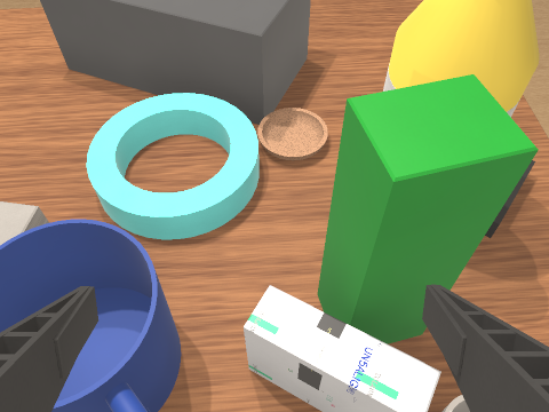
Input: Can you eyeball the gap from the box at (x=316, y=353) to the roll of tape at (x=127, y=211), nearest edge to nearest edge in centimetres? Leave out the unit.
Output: 7.7
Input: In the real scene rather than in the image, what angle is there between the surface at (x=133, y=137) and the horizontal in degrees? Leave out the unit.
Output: 90
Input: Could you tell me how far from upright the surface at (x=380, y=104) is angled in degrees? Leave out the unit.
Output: 90
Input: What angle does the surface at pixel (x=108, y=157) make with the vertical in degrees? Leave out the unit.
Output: 90
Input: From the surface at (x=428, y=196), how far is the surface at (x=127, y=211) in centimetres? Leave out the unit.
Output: 18.9
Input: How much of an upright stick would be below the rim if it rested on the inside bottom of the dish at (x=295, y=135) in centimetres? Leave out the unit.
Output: 0.7
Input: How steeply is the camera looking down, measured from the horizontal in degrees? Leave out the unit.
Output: 53
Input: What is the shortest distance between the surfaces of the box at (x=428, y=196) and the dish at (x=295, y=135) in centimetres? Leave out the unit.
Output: 9.8
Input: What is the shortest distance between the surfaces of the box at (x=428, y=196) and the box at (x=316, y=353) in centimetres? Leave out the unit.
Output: 0.6
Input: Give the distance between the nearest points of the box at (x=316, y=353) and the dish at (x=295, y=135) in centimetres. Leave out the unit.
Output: 12.3
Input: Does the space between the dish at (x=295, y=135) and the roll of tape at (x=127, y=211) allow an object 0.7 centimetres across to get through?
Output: no
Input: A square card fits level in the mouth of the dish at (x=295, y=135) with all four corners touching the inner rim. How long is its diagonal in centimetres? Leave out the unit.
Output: 4.4
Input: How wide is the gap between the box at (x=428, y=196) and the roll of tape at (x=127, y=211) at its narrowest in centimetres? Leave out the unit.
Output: 7.5
